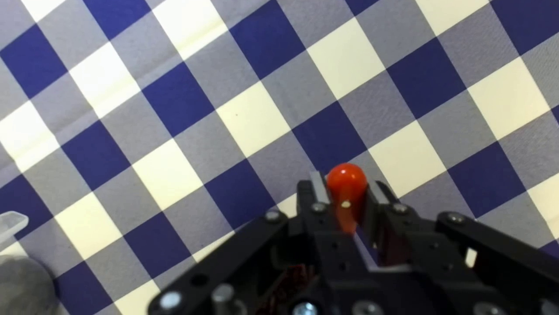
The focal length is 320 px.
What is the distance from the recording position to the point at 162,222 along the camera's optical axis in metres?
0.257

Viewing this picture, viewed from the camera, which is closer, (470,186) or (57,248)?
(470,186)

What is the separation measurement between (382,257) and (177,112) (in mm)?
181

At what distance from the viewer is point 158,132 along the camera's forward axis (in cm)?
24.8

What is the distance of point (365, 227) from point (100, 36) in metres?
0.234

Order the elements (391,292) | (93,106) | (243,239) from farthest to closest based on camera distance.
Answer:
1. (93,106)
2. (243,239)
3. (391,292)

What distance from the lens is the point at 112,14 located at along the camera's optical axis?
24.0 cm

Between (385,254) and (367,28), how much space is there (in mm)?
164

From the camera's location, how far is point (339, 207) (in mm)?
159

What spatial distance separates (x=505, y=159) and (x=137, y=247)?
0.290 m

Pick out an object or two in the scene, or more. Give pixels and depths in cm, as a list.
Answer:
- spoon (347,181): 15.6 cm

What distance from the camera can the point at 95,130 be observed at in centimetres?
25.2

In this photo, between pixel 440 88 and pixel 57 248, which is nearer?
pixel 440 88

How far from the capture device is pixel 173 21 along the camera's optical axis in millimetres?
237

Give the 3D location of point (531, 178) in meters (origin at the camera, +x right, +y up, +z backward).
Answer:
(0.182, -0.015, -0.231)

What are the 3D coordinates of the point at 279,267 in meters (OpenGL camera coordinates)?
(0.000, -0.041, -0.119)

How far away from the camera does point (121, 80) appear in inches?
9.66

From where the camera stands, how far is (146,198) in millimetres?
256
